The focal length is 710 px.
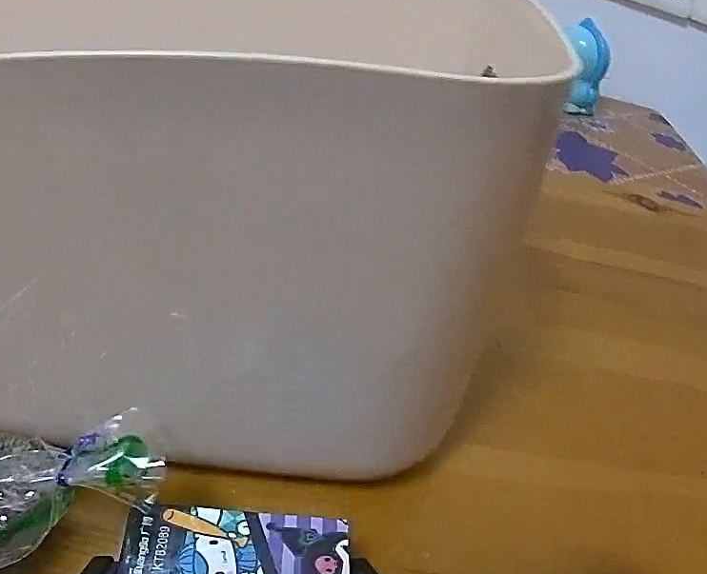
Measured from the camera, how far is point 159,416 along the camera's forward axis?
0.548 ft

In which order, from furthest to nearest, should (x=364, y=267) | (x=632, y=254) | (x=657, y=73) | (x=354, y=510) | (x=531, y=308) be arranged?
(x=657, y=73) → (x=632, y=254) → (x=531, y=308) → (x=354, y=510) → (x=364, y=267)

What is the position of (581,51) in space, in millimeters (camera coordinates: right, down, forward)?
(168, -173, 479)

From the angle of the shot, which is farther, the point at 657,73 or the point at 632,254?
the point at 657,73

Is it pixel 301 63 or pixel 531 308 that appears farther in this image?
pixel 531 308

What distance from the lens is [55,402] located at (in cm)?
16.5

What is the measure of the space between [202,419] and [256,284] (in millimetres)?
46

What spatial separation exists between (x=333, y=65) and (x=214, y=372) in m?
0.077

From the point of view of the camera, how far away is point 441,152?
0.123 m

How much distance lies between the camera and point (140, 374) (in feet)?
0.516

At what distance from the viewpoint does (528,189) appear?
5.58 inches

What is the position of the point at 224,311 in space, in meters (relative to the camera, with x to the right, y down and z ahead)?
(-0.026, 0.005, 0.144)

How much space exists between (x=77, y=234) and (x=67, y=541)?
8.4cm

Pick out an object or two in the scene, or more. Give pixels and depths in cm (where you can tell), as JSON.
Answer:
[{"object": "small cartoon-printed box", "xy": [236, 572], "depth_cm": 12.4}, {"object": "blue figurine", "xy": [584, 62]}]

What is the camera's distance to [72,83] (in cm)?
11.2

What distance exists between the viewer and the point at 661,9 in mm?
526

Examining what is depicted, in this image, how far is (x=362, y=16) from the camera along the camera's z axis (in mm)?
292
